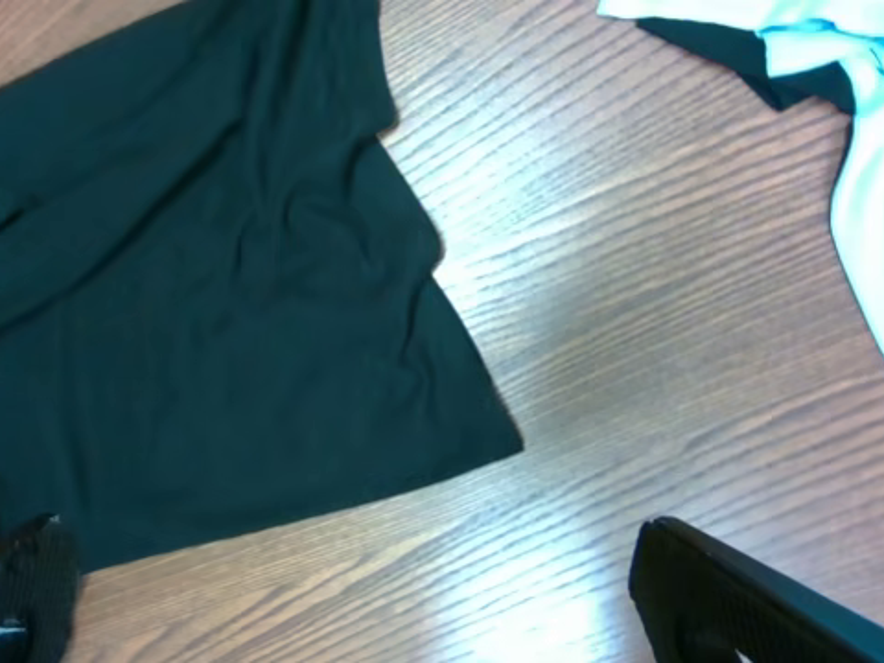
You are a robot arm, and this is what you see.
Is 20 cm more than the distance from the fingertips to the black fabric at [144, 343]? True or false? False
does the gripper need to shift right to line up with the cloth at [877, 35]
True or false? True
In the camera's picture, would you move the gripper up or down to point at the cloth at [877, 35]? Direction: up.
What's the approach-axis offset to the cloth at [877, 35] from the fingertips? Use cm. Roughly is fine. 27 cm in the pointing direction.
